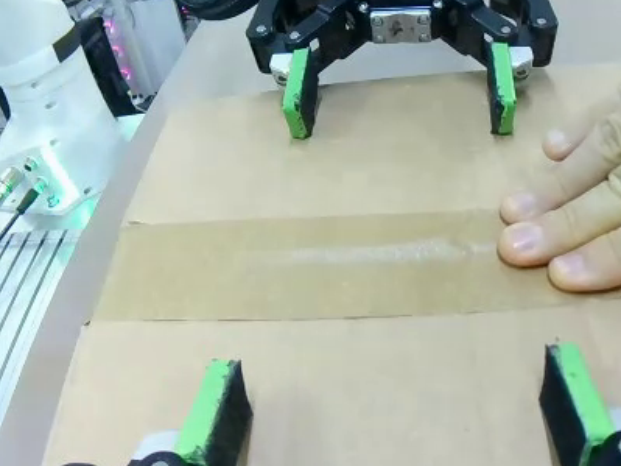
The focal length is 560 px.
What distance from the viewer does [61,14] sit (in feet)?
1.774

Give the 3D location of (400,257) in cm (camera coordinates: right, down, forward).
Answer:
(3.2, 0.9, 19.9)

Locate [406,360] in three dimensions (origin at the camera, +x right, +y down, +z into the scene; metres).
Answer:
(0.027, 0.036, 0.154)

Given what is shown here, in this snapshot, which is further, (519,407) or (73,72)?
(73,72)

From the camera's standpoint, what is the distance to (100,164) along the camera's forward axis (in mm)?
644

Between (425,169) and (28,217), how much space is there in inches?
22.52

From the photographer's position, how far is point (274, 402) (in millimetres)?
151

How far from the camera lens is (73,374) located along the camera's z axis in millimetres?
167

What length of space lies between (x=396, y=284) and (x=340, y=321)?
28mm

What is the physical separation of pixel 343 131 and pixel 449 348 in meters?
0.133

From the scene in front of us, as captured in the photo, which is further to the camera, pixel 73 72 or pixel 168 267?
pixel 73 72

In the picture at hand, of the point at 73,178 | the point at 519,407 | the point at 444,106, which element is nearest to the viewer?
the point at 519,407

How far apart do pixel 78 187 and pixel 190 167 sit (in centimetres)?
43.9

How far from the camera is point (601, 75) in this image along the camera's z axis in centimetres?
25.7

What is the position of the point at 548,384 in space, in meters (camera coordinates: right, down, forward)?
(0.058, 0.038, 0.128)

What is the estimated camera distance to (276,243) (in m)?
0.214

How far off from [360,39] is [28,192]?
0.495 meters

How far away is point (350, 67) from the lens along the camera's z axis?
1.677ft

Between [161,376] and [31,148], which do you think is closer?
[161,376]

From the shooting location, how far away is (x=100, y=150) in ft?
2.099

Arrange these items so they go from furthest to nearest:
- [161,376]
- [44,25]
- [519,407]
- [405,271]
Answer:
[44,25], [405,271], [161,376], [519,407]

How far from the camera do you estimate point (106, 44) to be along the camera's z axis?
1.885 m

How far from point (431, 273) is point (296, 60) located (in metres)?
0.125
